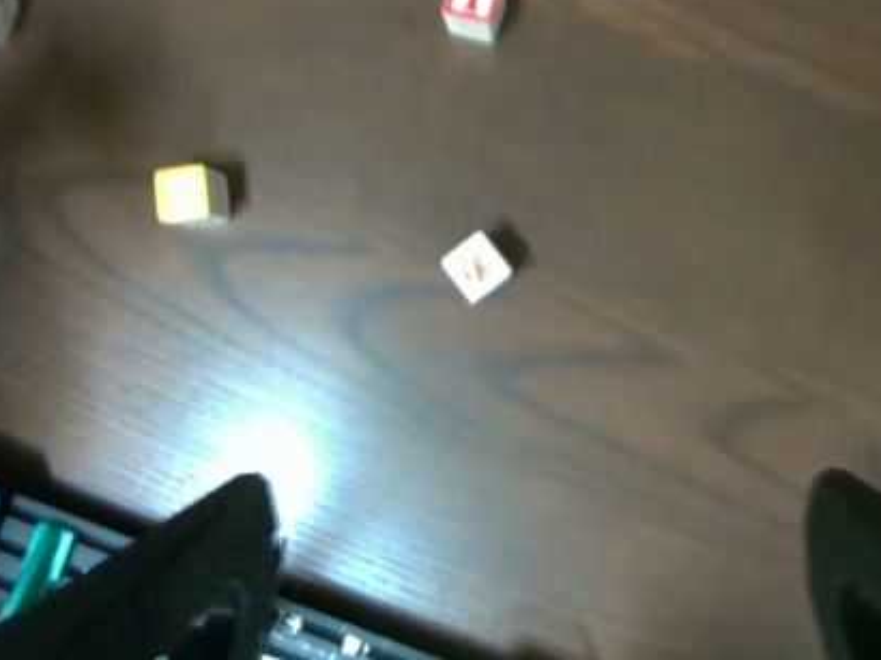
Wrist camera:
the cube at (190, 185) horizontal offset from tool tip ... 20 cm left.
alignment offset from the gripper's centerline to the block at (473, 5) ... 4 cm left; 4 cm up.
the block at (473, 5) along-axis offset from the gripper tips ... 36 cm.
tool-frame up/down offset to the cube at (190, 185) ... 5 cm down.
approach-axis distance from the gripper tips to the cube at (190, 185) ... 31 cm.
